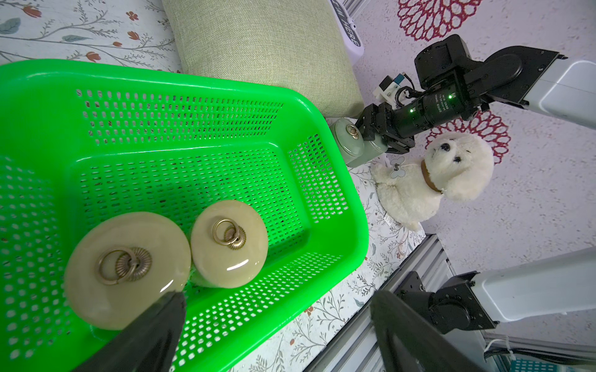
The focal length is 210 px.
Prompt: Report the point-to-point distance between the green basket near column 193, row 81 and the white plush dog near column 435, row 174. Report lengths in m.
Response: 0.475 m.

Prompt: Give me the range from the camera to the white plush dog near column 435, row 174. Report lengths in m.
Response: 0.437 m.

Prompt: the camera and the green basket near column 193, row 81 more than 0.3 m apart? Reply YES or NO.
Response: NO.

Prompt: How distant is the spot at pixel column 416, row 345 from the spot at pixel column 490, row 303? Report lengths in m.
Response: 0.378 m.

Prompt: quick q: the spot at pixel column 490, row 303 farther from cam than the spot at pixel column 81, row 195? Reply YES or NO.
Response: YES.

